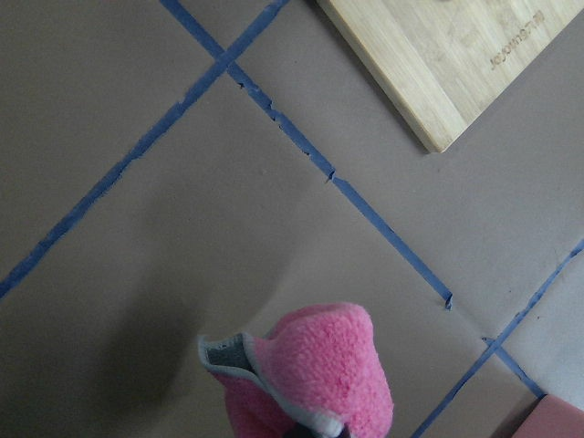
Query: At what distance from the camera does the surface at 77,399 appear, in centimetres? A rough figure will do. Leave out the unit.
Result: 34
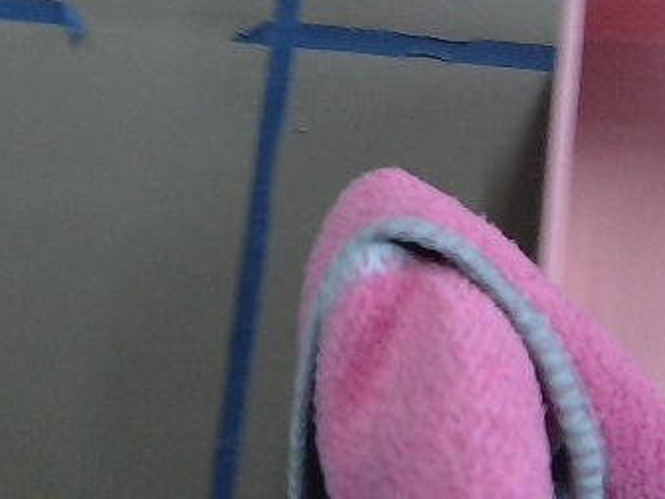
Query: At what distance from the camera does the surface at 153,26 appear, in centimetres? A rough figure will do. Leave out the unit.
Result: 36
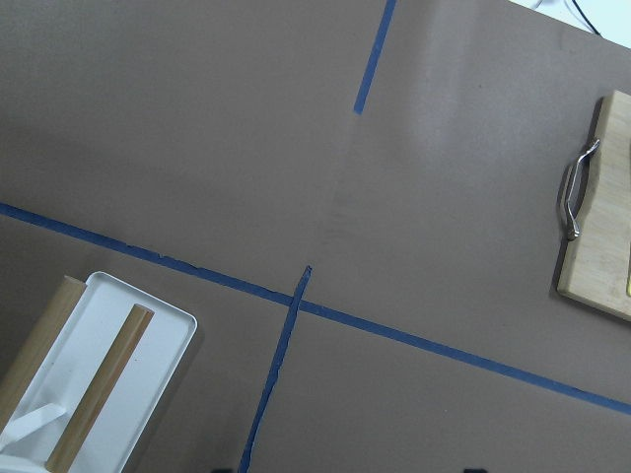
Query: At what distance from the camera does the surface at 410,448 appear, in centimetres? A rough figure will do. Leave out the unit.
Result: 43
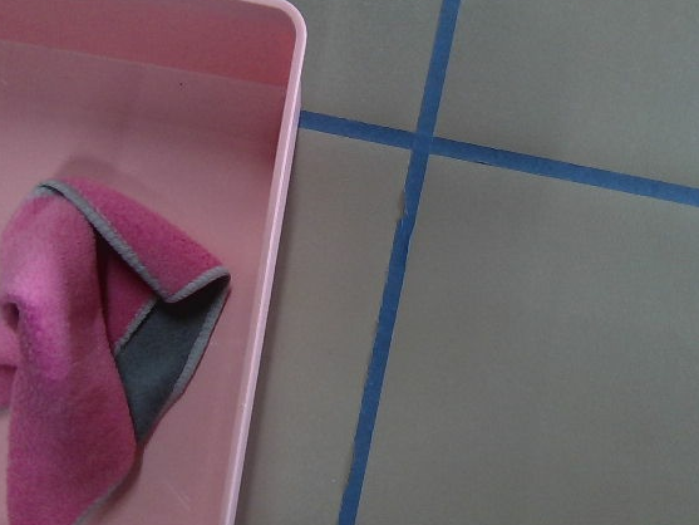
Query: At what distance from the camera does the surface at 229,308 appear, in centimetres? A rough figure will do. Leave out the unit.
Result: 34
